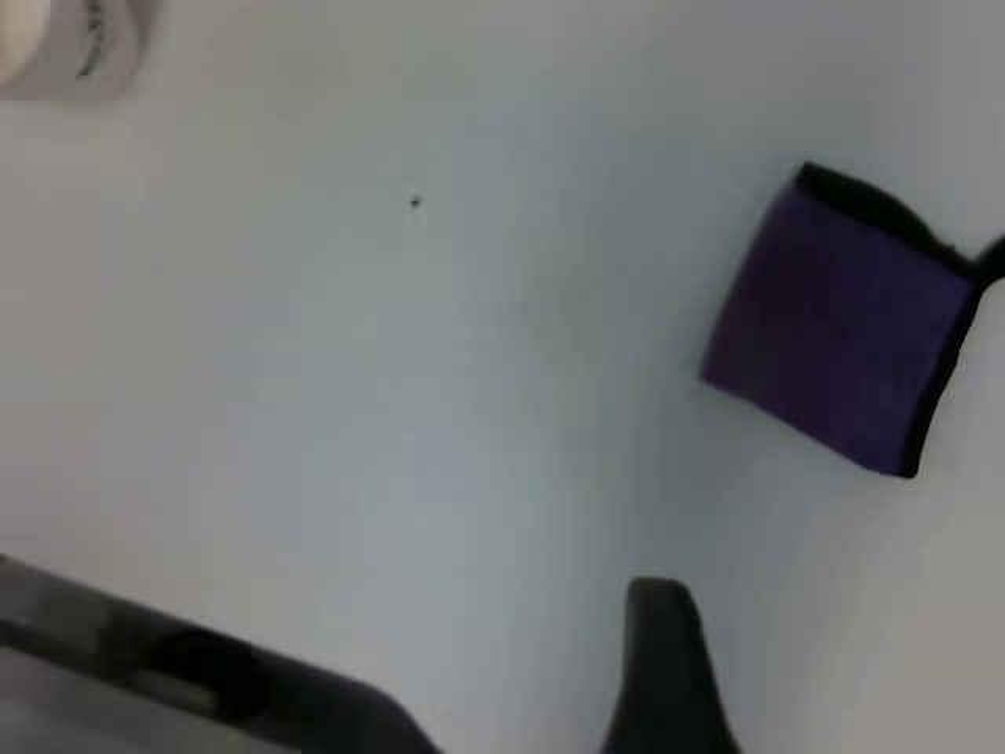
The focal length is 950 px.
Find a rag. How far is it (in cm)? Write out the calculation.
Position in the image: (839, 322)
Opposite edges: (801, 431), (902, 204)
Apparent size = sqrt((902 - 801)^2 + (431 - 204)^2) = 248 px
True size: about 11.7 cm
Depth = focal length * true size / apparent size = 950 * 11.7 / 248 = 44.8 cm
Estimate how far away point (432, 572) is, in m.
0.49
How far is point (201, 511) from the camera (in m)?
0.48
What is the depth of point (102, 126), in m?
0.44
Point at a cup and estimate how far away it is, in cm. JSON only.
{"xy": [73, 43], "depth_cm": 36.1}
